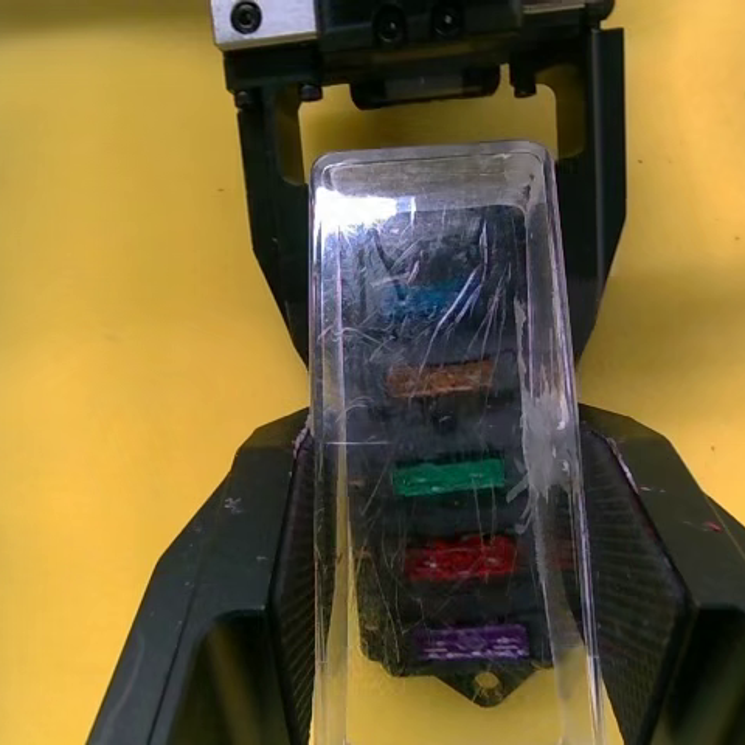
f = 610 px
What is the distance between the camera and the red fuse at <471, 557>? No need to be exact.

About 9cm

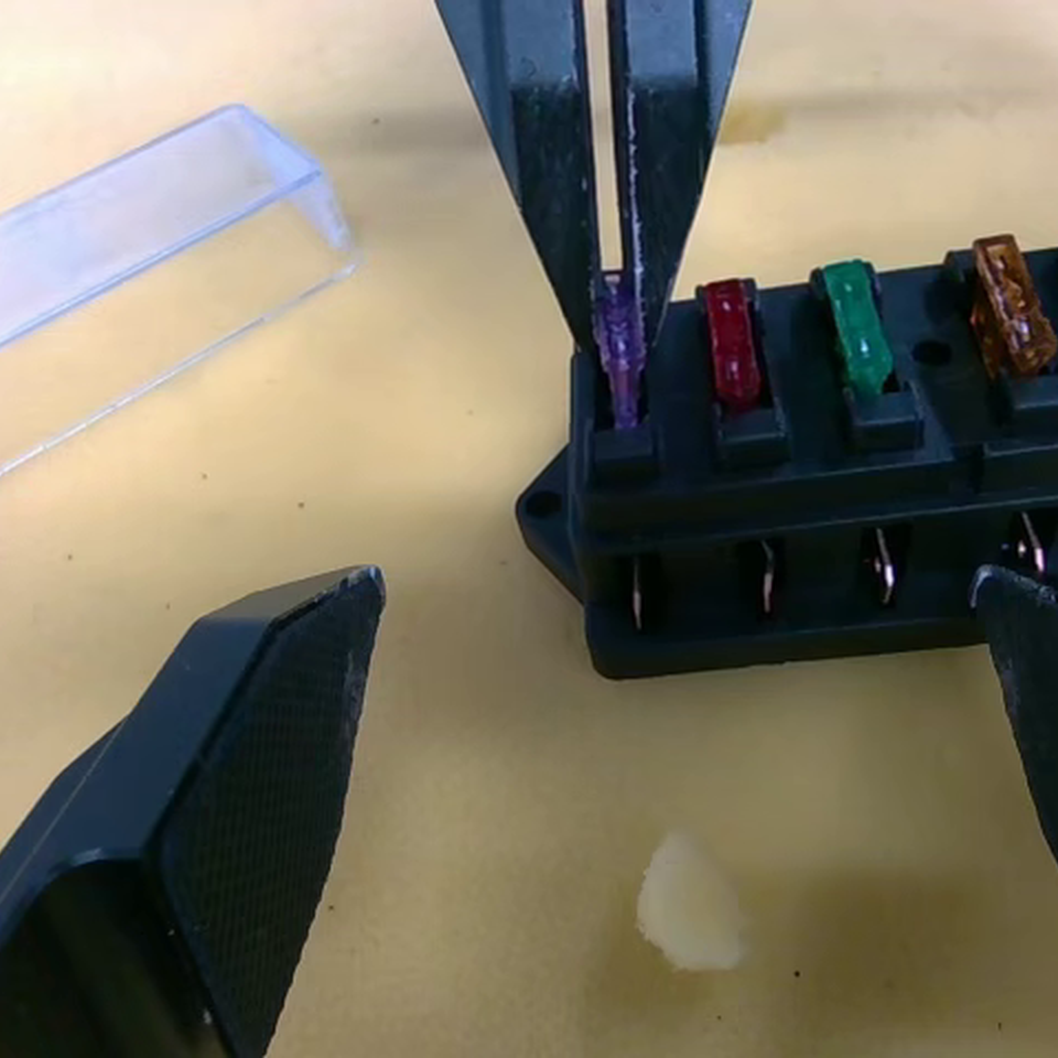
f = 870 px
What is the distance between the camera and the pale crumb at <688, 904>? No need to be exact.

About 10cm

